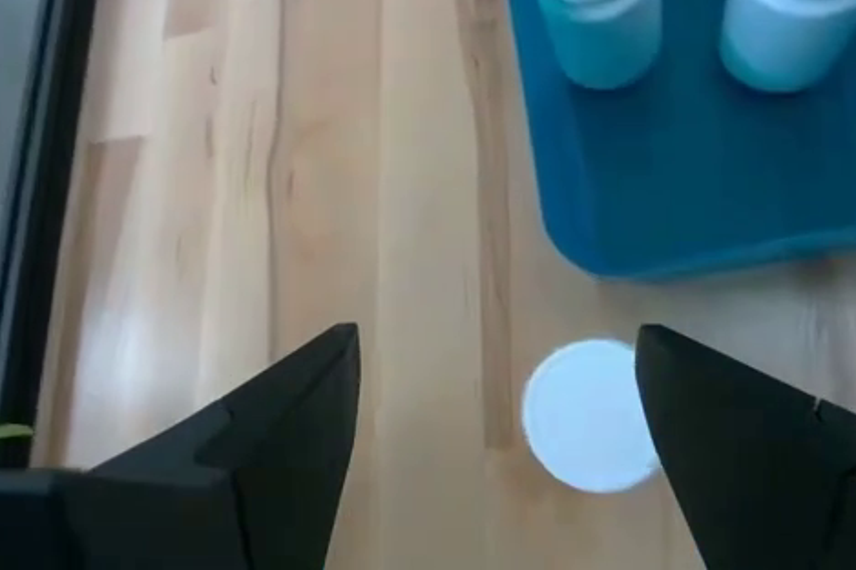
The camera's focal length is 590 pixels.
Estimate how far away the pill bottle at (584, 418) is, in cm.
13.6
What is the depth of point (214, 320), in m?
0.267
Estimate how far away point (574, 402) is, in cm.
14.4
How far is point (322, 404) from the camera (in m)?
0.083
